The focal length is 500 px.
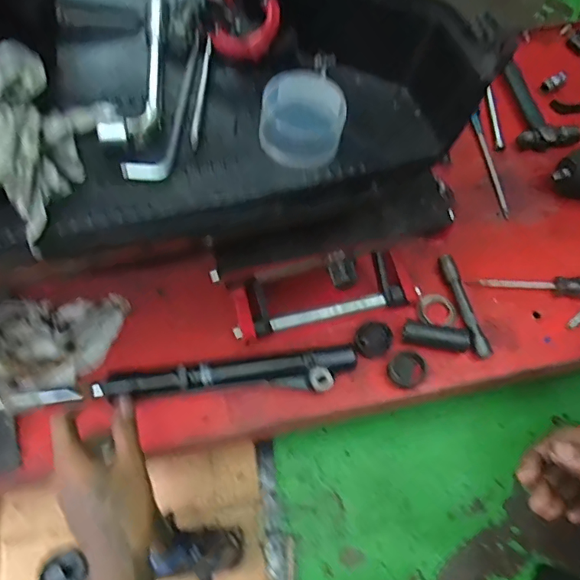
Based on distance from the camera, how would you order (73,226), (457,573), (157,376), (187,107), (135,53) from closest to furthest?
1. (73,226)
2. (187,107)
3. (135,53)
4. (157,376)
5. (457,573)

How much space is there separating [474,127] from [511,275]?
257 mm

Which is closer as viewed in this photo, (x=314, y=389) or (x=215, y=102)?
(x=215, y=102)

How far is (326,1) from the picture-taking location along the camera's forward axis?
1.242ft

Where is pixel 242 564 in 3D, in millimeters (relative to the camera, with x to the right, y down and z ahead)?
(-61, 354, 639)

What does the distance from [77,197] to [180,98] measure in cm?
10.9

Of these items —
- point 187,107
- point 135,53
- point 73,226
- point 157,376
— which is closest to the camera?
point 73,226

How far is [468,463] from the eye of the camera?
2.331 feet

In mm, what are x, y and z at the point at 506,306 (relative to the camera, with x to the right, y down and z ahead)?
(286, 22, 657)

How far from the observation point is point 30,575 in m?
0.627

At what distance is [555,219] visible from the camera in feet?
2.374

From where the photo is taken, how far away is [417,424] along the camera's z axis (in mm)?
728

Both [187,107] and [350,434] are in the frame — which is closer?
[187,107]

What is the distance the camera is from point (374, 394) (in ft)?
2.005

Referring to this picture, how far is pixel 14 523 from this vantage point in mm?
653

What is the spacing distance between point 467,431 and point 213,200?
56.8 cm

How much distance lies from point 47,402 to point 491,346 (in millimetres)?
550

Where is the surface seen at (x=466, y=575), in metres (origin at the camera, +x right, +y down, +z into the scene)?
(0.230, 0.373, 0.647)

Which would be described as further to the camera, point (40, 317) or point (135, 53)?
point (40, 317)

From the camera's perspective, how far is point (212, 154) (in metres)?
0.353

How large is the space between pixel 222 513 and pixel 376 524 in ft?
0.684

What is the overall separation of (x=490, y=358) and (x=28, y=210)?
536 mm

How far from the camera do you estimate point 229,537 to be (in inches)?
24.40
